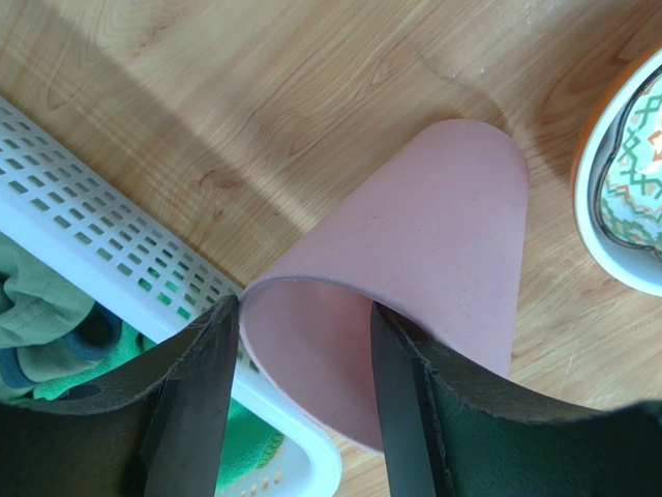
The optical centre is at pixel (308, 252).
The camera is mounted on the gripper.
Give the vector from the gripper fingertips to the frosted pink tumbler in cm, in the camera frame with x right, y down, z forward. (3.1, -1.9, -2.0)
